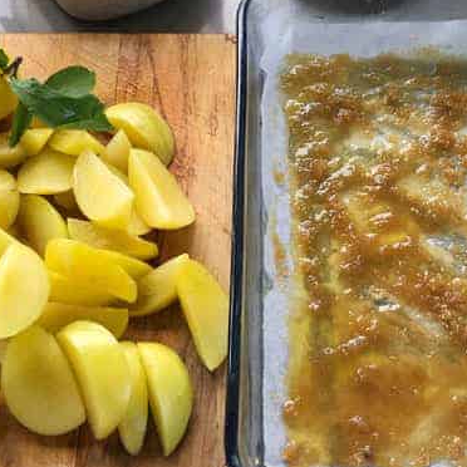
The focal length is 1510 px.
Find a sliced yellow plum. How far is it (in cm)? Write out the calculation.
Location: (98, 373)
Edge pixels: (82, 320), (114, 429)
Size in the image = √((114 − 82)² + (429 − 320)²) = 114 px
Actual size ≈ 5.2 cm
Depth = focal length × actual size / size in the image = 1510 × 5.2 / 114 = 68.9 cm
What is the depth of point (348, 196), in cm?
73.8
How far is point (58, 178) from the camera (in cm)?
75.0
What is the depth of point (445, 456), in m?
0.667
